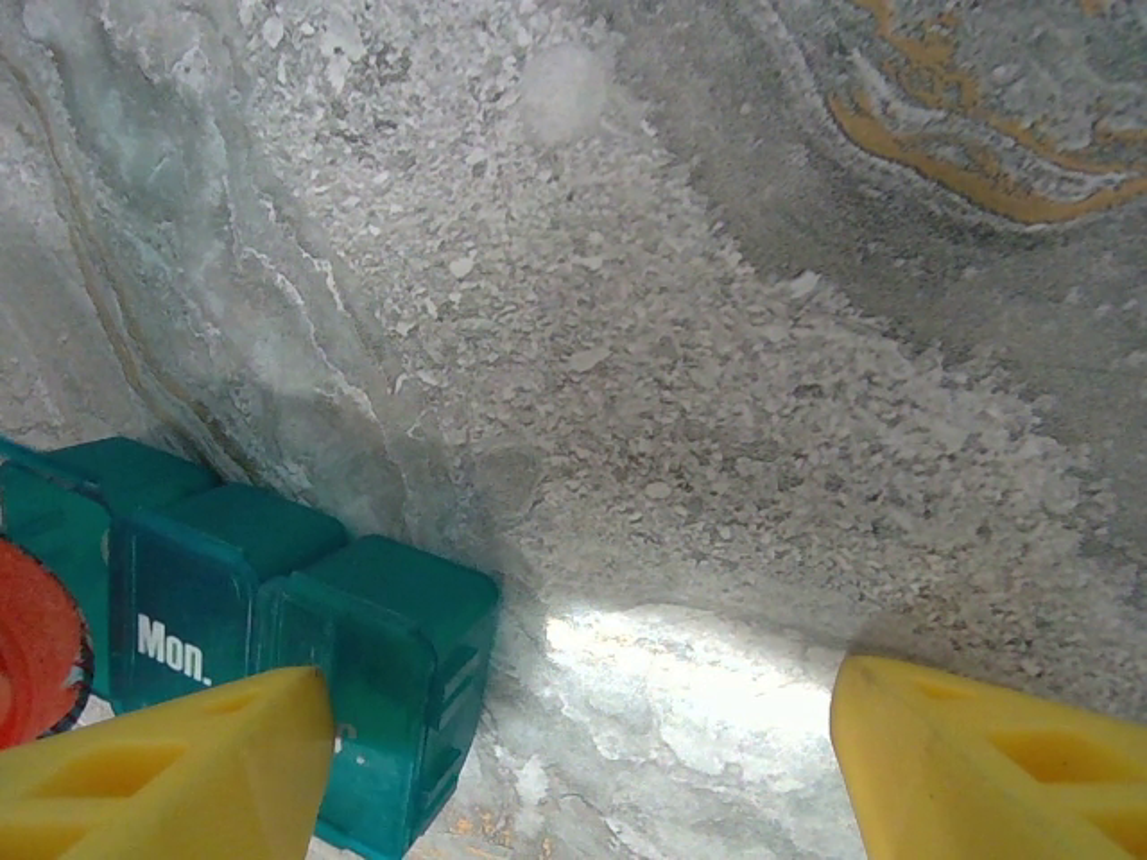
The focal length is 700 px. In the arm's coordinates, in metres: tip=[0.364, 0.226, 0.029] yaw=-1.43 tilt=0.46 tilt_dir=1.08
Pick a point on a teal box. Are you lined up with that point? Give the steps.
Teal box: pixel (396, 622)
Where the gripper would land: (615, 651)
Gap right in the picture ≈ -0.023 m
Gap up in the picture ≈ 0.011 m
Picture right, in the arm's axes = (cos(yaw), sin(yaw)) = (cos(-1.43), sin(-1.43)) = (0.140, -0.990)
Picture up, in the arm's axes = (-sin(yaw), cos(yaw)) = (0.990, 0.140)
Move = gap right × picture right + gap up × picture up = -0.023 × (0.140, -0.990) + 0.011 × (0.990, 0.140) = (0.008, 0.024) m
Target = tip + move = (0.364, 0.226) + (0.008, 0.024) = (0.372, 0.250) m
Length of the move = √(0.008² + 0.024²) = 0.025 m
Lined up (within 0.02 m)? 0.025 ≥ 0.02, so no
